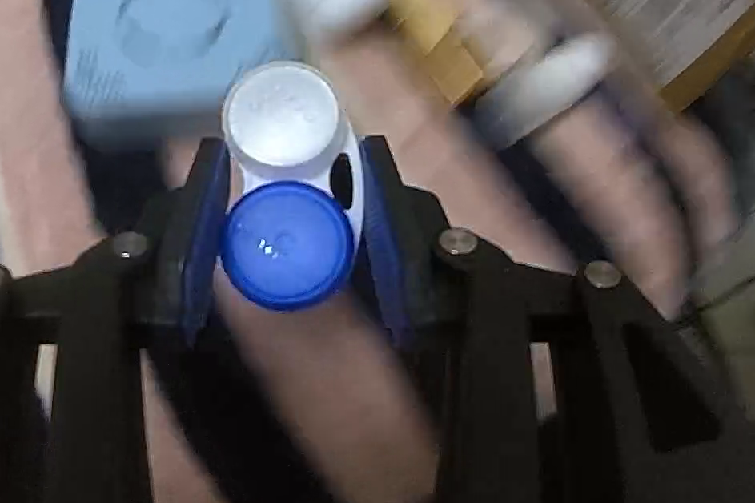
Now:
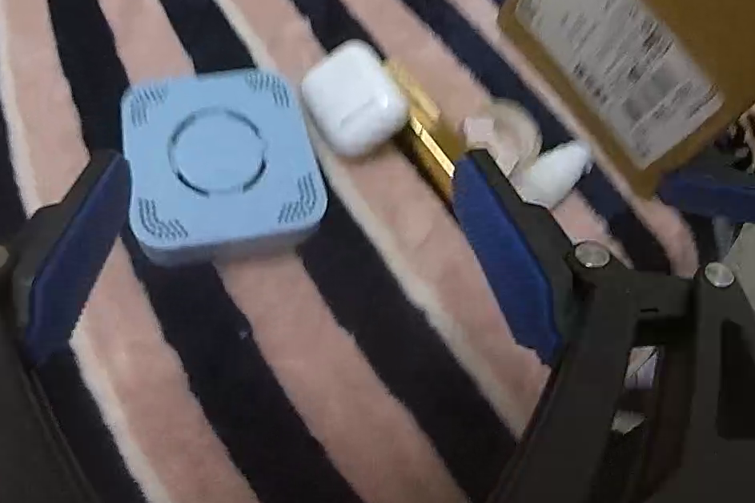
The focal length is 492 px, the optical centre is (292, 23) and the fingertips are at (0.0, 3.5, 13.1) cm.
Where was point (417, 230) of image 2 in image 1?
[407, 122]
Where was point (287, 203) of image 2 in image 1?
[243, 66]
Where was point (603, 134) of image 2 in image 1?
[627, 34]
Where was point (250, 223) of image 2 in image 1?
[200, 88]
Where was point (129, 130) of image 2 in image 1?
out of view
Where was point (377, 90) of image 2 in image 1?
out of view
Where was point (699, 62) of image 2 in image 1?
out of view
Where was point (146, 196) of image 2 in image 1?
[87, 50]
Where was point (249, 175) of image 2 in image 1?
[204, 31]
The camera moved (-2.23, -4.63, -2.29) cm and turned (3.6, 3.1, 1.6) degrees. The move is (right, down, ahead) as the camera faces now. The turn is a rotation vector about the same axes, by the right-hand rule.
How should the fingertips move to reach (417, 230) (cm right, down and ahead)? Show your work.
Same point in image 1: (407, 122)
Lens distortion: too large to triangulate
Depth by eye ~ 20.7 cm
Right of the camera ~ 5.8 cm
Down from the camera ~ 9.5 cm
From the fingertips = (right, down, depth) - fingertips = (5.8, 9.5, 20.7) - (0.0, 3.5, 13.1) = (5.8, 6.0, 7.6) cm
Between the fingers? no
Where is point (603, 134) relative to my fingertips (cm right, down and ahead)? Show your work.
Same point in image 1: (627, 34)
Lens distortion: too large to triangulate
Depth by eye ~ 23.9 cm
Right of the camera ~ 18.1 cm
Down from the camera ~ 6.4 cm
From the fingertips = (right, down, depth) - fingertips = (18.1, 6.4, 23.9) - (0.0, 3.5, 13.1) = (18.1, 2.9, 10.8) cm
Between the fingers? no
